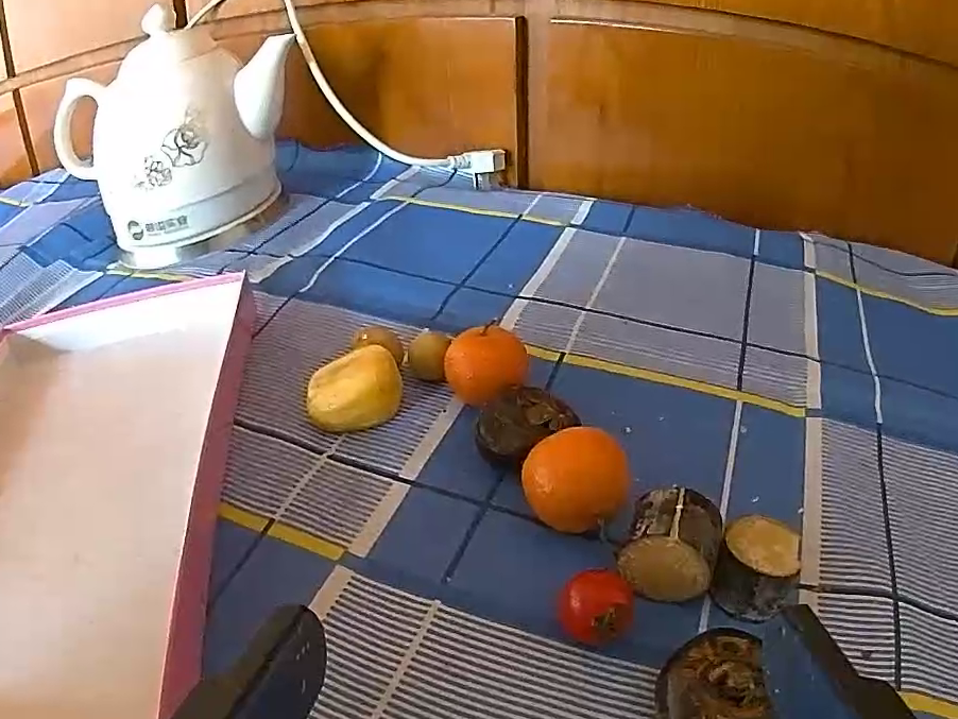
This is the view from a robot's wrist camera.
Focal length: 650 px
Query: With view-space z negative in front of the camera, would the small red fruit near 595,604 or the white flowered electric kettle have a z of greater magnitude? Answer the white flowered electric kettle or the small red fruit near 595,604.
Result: the white flowered electric kettle
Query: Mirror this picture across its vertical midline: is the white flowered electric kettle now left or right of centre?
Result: right
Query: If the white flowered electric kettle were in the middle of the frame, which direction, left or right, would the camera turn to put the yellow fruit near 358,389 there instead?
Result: right
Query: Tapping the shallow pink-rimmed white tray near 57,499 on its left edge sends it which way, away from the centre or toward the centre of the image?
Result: toward the centre
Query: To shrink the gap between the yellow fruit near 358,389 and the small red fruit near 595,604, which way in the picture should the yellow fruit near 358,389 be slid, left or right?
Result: right
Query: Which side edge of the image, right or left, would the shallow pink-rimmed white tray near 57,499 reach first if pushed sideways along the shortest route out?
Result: left
